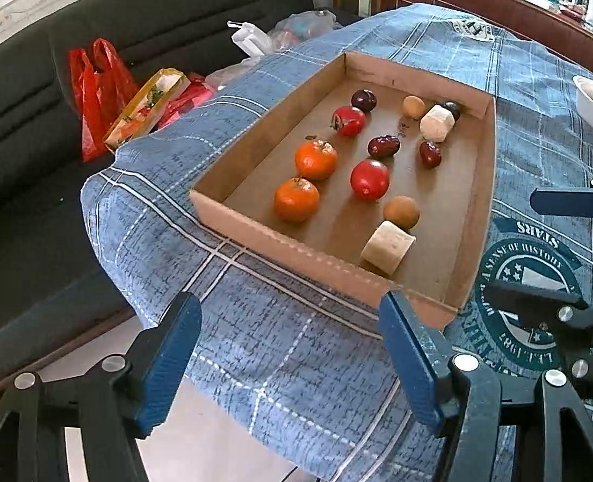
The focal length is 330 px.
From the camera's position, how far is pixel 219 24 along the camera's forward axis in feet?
3.208

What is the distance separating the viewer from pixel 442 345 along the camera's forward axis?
0.281 ft

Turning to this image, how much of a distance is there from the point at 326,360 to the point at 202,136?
0.754ft

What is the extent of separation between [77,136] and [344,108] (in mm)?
962

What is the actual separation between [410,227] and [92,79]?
958mm

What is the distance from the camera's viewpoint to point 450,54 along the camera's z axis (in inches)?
18.37

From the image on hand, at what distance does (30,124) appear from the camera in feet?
2.511

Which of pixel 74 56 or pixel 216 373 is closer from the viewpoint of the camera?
pixel 216 373

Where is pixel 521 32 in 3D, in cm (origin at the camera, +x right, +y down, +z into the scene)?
(68.0, -59.4, 66.5)

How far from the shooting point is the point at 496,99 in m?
0.366

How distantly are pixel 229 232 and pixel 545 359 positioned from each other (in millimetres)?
259

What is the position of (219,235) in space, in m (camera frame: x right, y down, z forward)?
(-0.059, -0.004, 0.252)

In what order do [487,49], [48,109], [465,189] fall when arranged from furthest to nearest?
[48,109]
[487,49]
[465,189]

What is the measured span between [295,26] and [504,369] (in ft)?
3.611

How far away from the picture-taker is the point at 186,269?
0.770ft

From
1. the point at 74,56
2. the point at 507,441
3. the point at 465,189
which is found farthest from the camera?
the point at 74,56

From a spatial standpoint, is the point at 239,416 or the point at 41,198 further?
the point at 41,198

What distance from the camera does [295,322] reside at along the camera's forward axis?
0.210 m

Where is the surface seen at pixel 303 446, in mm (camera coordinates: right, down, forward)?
(5, 128, 178)

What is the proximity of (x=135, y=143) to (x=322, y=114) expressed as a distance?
0.692 feet

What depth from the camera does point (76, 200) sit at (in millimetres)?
791

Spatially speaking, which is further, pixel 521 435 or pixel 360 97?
pixel 360 97

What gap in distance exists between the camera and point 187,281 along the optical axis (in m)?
0.230
